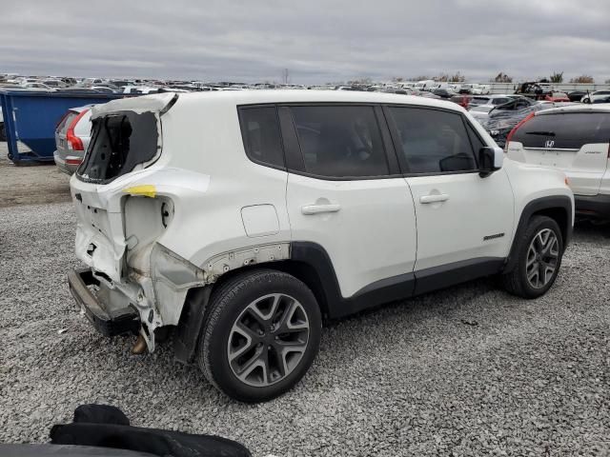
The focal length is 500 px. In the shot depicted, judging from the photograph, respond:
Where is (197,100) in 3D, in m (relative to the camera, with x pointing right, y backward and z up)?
(-0.60, -2.79, 0.72)

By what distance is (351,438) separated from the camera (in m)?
2.65

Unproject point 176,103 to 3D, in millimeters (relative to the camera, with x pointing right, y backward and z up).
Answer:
(-704, -2732, 688)

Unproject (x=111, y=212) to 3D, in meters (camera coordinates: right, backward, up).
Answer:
(-1.04, -2.66, 0.08)

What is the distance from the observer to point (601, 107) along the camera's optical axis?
20.6ft

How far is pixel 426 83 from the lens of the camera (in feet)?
177

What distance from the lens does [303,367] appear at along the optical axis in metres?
3.05

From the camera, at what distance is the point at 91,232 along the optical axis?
10.6 ft

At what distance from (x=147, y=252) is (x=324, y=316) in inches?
48.8

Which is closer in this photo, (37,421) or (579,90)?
(37,421)

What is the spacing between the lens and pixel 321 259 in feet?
9.86

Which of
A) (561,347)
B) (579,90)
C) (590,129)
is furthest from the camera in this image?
(579,90)

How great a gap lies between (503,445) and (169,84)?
50.6 metres

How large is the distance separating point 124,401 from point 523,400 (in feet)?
7.83

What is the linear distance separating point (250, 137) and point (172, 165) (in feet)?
1.64

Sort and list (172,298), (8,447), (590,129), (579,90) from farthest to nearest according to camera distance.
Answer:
(579,90) → (590,129) → (172,298) → (8,447)

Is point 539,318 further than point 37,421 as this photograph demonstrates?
Yes

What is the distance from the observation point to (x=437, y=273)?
12.1 ft

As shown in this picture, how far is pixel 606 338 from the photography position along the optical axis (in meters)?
3.73

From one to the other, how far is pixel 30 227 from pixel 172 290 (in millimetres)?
5487

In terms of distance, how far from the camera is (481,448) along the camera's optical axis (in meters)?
2.56

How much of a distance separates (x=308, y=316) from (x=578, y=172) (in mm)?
4815

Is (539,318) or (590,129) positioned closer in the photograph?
(539,318)
